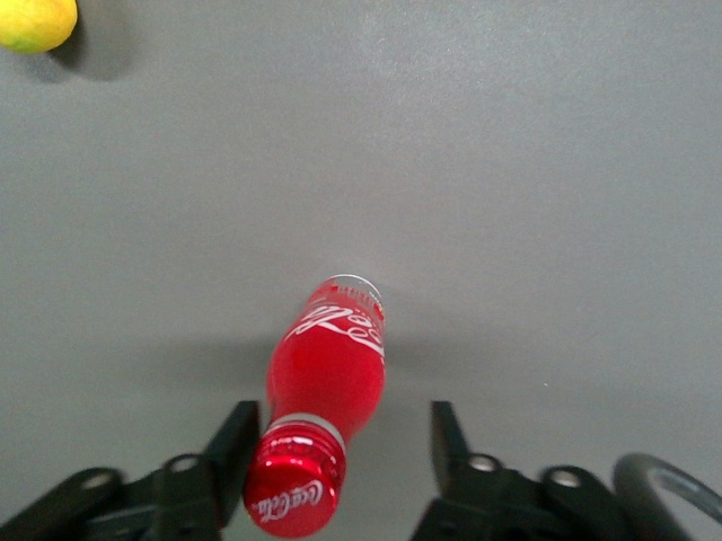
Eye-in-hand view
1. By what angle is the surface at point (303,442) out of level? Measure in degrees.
78
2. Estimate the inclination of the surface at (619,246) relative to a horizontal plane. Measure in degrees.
0
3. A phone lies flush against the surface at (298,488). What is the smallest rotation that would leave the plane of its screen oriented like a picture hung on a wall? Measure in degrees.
88
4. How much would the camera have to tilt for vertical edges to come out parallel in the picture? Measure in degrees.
80
